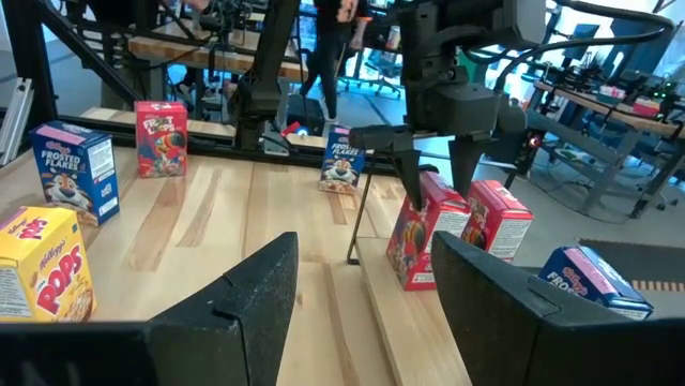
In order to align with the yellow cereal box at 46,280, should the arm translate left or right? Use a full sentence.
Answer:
To line up with the yellow cereal box at 46,280, the gripper must shift left.
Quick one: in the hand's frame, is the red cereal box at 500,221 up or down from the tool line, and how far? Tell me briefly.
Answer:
The gripper should go 10.6 cm down.
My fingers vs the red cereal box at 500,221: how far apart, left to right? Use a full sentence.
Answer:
Laterally, the red cereal box at 500,221 lies away from the gripper tips by 15.9 cm to the right.
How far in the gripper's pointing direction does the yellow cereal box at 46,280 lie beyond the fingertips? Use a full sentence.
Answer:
Along the gripper's pointing direction, the yellow cereal box at 46,280 lies ahead of the fingertips by 13.6 cm.
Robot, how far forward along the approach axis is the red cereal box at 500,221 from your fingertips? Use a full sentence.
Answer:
The gripper's remaining advance to be level with the red cereal box at 500,221 is 24.1 cm.
